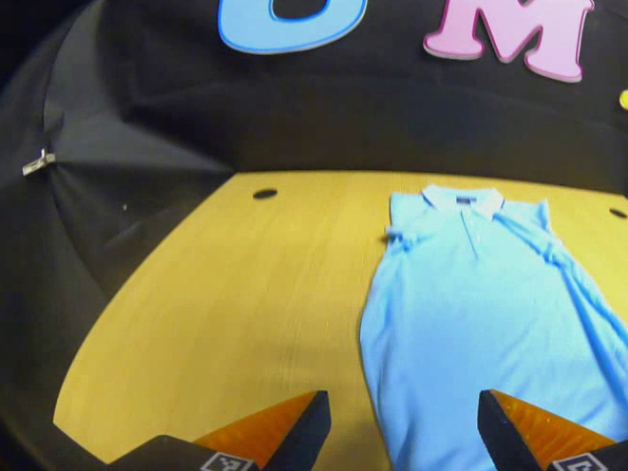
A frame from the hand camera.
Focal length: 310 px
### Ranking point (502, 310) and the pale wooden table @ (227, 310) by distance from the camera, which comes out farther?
The pale wooden table @ (227, 310).

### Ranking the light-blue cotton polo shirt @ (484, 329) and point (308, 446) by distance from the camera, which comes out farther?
The light-blue cotton polo shirt @ (484, 329).

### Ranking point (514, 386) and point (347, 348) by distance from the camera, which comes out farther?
Point (347, 348).

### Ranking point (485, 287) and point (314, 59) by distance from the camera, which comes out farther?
Point (314, 59).

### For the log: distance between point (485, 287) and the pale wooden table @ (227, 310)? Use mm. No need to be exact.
306 millimetres.

